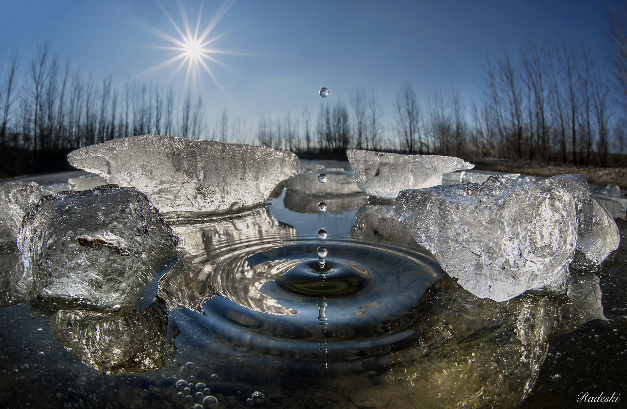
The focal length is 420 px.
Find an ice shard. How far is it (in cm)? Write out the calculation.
Position in the image: (190, 170)
Opposite edges: (68, 159), (299, 172)
Apparent size = √((299 − 68)² + (172 − 159)²) = 231 px
Real size ≈ 19.0 cm
Depth = focal length × real size ÷ apparent size = 420 × 19.0 ÷ 231 = 34.5 cm
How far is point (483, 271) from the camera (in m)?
0.18
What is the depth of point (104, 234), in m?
0.17
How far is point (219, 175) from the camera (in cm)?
34.9
